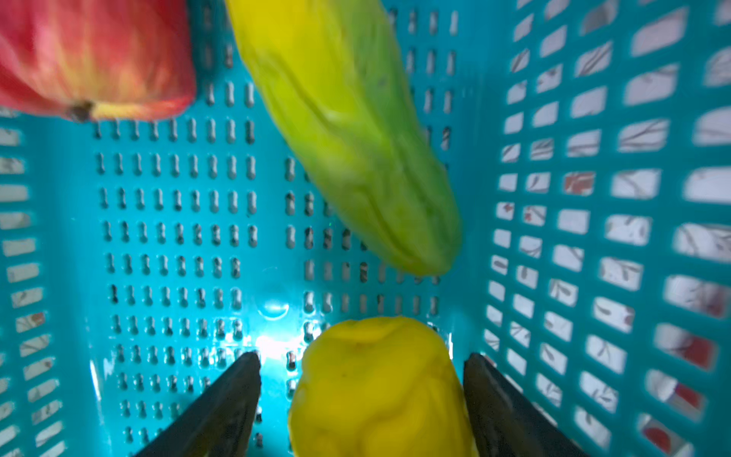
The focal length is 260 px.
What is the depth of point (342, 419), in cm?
8.0
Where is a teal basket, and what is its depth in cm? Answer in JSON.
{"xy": [181, 256], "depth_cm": 12.9}
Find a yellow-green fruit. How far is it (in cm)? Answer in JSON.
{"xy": [389, 416], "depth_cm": 7.8}
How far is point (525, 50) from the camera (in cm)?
9.4
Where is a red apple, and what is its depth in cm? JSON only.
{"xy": [95, 59], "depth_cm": 6.9}
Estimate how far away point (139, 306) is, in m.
0.130
